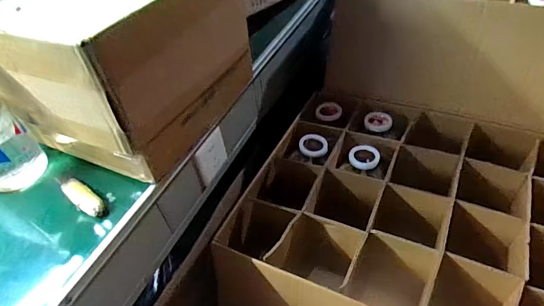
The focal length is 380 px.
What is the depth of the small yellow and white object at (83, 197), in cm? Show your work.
Edges: (63, 180), (103, 215)
Actual size: about 6.9 cm
Size in pixels = sqrt((103 - 63)^2 + (215 - 180)^2) = 53 px
Distance = focal length * actual size / size in pixels = 380 * 6.9 / 53 = 49.5 cm
